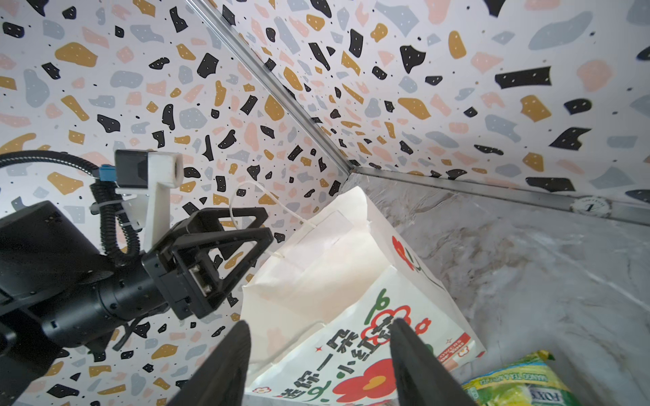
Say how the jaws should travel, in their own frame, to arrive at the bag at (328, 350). Right: 10 millimetres, down: 120 millimetres, forward: 67 millimetres
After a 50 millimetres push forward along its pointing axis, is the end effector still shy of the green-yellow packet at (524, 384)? Yes
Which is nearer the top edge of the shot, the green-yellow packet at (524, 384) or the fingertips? The fingertips
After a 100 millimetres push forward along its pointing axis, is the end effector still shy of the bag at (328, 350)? No
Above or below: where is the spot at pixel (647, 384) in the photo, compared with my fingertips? Below
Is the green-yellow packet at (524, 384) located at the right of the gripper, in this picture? Yes
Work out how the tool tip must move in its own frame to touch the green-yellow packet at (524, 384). Right: 230 millimetres, down: 196 millimetres, forward: 76 millimetres
